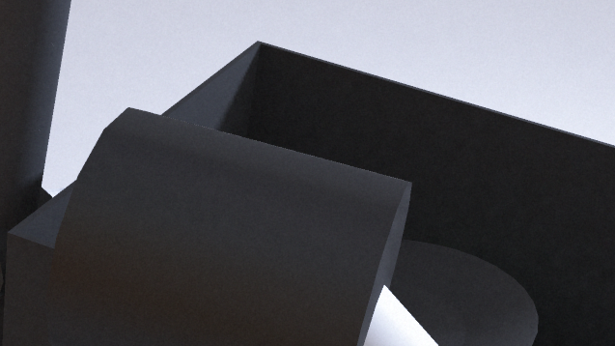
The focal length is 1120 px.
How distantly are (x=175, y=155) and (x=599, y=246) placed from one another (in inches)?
27.59

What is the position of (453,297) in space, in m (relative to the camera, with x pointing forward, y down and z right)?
(0.922, 0.103, 0.121)

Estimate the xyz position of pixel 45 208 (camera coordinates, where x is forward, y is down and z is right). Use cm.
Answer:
(70.5, 2.2, -16.5)

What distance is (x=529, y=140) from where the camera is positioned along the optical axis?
0.960m

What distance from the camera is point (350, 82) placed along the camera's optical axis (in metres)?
0.996

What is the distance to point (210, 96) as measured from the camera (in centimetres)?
92.8

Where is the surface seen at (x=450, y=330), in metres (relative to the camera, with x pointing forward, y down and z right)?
(0.879, 0.124, 0.113)

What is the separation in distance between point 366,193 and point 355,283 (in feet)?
0.104

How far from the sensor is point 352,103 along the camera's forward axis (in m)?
1.003

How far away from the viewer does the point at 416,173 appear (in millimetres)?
1009

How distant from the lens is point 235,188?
338 millimetres

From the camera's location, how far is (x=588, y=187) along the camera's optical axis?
958 mm

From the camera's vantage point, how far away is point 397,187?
34.9 centimetres

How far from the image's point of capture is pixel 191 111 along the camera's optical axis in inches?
35.28
